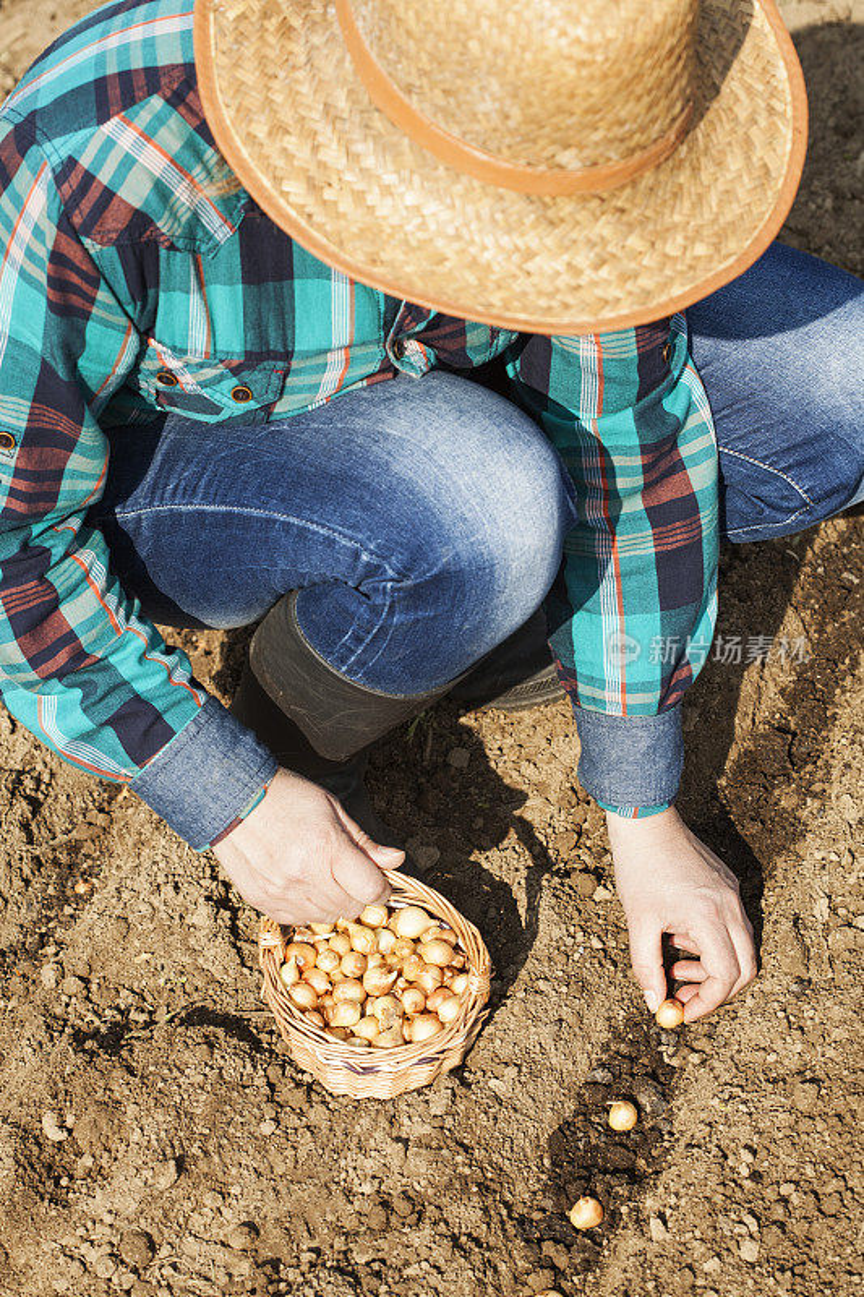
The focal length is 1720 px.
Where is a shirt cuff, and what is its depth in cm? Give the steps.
Position in the image: (206, 775)
Endpoints: (166, 822), (245, 727)
Size in the image = √((245 − 166)² + (822 − 727)²) = 124 px
Actual size ≈ 9.1 cm
Distance = focal length × actual size / size in the image = 1720 × 9.1 / 124 = 126.2 cm
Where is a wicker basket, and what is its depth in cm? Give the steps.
Position in the image: (381, 1061)
Endpoints: (290, 1049), (490, 970)
Size in the image = √((490 − 290)² + (1049 − 970)²) = 215 px
Actual size ≈ 17.2 cm
Distance = focal length × actual size / size in the image = 1720 × 17.2 / 215 = 137.6 cm
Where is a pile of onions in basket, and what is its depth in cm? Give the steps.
Position in the image: (376, 976)
Endpoints: (279, 975), (467, 978)
Size in the image = √((467 − 279)² + (978 − 975)²) = 188 px
Actual size ≈ 15.6 cm
Distance = focal length × actual size / size in the image = 1720 × 15.6 / 188 = 142.7 cm
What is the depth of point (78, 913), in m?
1.569
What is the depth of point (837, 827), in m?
1.585
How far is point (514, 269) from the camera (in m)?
1.040
